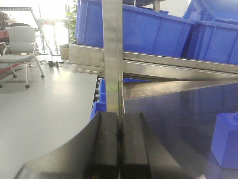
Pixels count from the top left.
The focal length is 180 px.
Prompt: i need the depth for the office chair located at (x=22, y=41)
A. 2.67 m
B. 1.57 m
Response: A

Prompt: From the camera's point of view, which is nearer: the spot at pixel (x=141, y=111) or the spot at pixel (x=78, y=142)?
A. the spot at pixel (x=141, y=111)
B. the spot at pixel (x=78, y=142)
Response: B

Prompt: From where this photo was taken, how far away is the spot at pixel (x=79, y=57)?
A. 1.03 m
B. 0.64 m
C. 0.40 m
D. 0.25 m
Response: B

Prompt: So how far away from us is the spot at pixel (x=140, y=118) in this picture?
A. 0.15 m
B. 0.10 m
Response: B

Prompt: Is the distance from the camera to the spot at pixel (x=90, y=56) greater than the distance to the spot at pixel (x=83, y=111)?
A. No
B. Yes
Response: A

